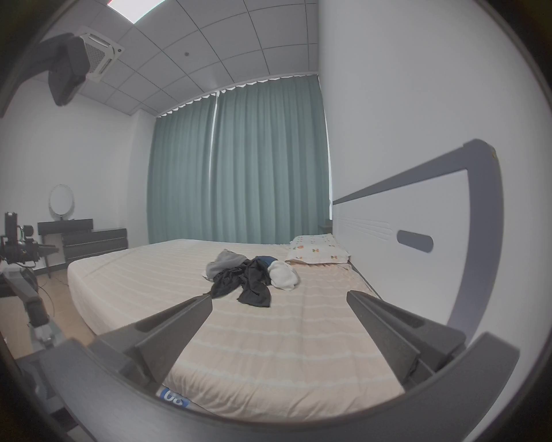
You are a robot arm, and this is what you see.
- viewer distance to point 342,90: 0.78 m
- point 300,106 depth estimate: 1.77 m
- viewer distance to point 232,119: 1.97 m
